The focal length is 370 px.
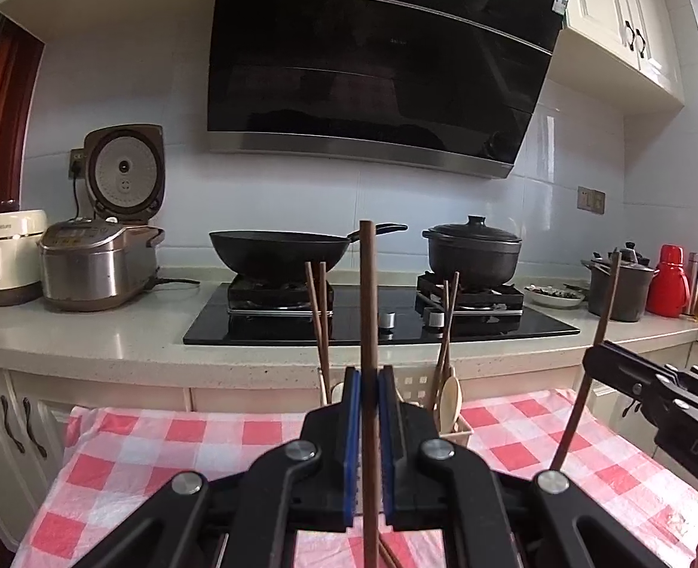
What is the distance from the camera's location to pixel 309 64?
781mm

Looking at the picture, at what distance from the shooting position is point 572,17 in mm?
709

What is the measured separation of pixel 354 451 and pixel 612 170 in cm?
170.8

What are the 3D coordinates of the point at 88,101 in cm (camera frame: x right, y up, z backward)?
(-83.1, 57.2, -84.4)

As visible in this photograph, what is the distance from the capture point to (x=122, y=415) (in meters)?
0.465

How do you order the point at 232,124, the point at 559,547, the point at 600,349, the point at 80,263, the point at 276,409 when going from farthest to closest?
the point at 232,124 > the point at 80,263 > the point at 276,409 > the point at 600,349 > the point at 559,547

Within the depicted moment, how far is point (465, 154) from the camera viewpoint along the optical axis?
3.273 ft

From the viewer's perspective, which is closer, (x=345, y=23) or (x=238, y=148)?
(x=345, y=23)

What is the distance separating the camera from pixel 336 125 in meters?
0.903

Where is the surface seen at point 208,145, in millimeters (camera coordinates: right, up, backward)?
(-378, 367, -886)

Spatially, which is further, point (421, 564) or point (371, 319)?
point (421, 564)

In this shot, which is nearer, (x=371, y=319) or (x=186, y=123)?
(x=371, y=319)

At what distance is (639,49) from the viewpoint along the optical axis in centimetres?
76.6

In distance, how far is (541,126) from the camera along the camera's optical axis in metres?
1.151

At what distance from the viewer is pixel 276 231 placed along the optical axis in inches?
37.58

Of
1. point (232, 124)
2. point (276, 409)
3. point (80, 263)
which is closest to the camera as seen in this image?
point (276, 409)

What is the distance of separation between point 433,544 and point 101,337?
1.910 ft

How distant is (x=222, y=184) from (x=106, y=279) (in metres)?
0.464

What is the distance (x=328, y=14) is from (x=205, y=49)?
1.425 ft

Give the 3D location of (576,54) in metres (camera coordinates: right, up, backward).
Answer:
(0.726, 0.751, -0.857)

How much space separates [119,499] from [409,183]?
106.4cm

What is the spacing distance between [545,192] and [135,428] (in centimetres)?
140.2

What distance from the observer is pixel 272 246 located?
0.665 m
